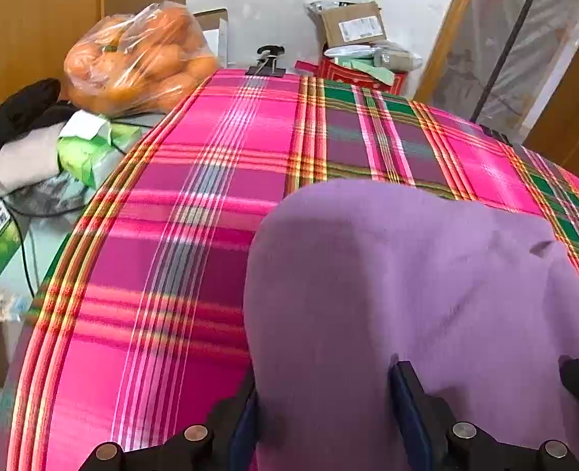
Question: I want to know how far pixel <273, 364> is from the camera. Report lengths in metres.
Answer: Roughly 0.105 metres.

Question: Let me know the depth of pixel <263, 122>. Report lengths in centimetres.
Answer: 29.1 centimetres or so.

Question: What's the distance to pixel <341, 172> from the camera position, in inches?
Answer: 9.7 inches from the camera.

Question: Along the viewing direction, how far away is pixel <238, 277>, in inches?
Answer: Close to 6.8 inches.

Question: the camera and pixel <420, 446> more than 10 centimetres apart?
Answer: No.

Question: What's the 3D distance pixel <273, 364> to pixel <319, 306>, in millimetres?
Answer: That's roughly 28 millimetres.

